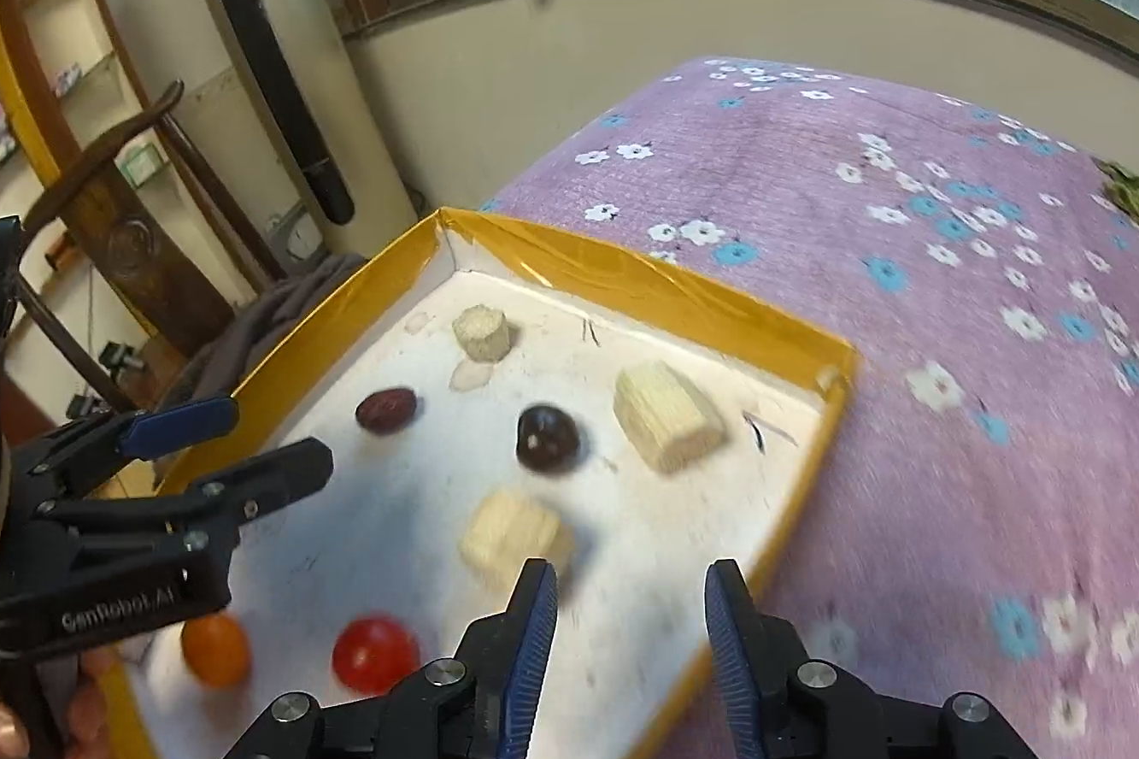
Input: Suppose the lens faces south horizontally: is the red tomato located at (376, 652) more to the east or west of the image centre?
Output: East
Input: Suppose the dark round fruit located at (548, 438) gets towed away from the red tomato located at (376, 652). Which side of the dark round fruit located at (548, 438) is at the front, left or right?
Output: Right
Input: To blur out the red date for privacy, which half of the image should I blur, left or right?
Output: Left
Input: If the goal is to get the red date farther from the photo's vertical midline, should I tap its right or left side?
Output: Right
